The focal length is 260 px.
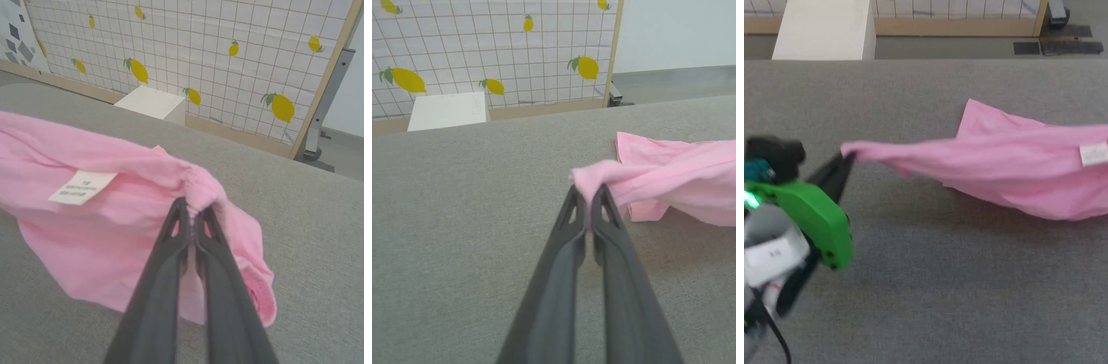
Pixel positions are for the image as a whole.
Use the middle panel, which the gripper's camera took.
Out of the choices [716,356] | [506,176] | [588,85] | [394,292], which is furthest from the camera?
[588,85]

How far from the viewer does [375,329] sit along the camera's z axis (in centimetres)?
24.1

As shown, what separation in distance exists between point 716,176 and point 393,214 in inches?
13.28

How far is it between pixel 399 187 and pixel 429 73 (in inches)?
24.11

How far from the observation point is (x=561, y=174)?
1.152 feet

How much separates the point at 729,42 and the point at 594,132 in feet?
3.974

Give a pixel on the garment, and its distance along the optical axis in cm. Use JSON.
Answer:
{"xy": [633, 142], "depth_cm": 38.4}

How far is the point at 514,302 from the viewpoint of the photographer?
252 mm

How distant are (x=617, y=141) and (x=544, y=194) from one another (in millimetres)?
146

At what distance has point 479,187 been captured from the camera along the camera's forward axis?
33.8 centimetres

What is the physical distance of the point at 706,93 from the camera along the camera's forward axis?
3.824ft

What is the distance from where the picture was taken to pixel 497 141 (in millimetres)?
406

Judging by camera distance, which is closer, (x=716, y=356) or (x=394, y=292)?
(x=716, y=356)

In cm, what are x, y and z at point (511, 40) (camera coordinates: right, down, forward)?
(-13.1, -44.2, 77.7)

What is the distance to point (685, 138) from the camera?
407 millimetres

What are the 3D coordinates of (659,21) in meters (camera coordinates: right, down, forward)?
(0.439, -0.677, 0.982)

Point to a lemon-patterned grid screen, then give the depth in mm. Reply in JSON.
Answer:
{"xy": [429, 51], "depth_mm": 761}

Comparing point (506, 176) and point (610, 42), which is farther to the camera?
point (610, 42)

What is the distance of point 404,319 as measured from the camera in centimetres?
24.6
